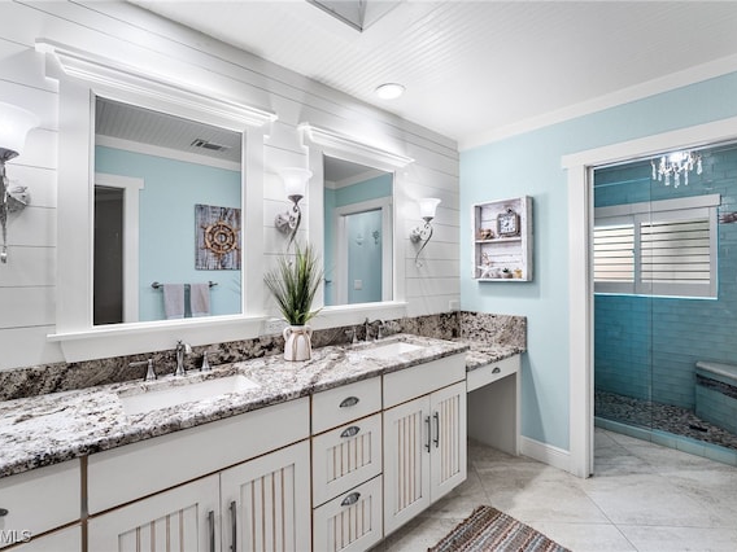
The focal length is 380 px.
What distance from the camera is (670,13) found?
168cm

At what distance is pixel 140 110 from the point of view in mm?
1613

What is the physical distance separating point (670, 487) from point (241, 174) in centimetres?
317

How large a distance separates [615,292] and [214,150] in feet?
11.4

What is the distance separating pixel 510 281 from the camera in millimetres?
2895

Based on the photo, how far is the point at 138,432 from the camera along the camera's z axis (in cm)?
105

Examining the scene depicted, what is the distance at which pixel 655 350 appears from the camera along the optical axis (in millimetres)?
3313

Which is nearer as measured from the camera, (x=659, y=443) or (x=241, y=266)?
(x=241, y=266)

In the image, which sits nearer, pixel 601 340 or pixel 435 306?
pixel 435 306

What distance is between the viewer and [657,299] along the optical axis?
329cm

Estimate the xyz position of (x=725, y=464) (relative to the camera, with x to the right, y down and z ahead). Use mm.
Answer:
(2470, 1307, 2690)

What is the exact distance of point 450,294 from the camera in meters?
3.12

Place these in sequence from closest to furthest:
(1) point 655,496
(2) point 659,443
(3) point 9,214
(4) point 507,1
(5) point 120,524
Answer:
(5) point 120,524
(3) point 9,214
(4) point 507,1
(1) point 655,496
(2) point 659,443

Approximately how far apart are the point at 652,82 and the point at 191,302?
112 inches

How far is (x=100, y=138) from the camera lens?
150cm

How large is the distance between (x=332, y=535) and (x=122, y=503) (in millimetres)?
882

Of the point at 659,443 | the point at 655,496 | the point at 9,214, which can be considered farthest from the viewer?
the point at 659,443

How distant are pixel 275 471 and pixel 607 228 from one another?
11.2 feet

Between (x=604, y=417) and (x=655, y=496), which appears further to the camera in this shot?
(x=604, y=417)

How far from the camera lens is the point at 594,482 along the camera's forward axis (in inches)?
97.2

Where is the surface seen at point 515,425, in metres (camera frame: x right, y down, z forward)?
(1.09, 1.12, 2.85)

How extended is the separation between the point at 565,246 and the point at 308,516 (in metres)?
2.26

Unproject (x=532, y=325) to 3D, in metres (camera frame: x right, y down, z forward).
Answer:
(1.20, 0.37, 2.80)
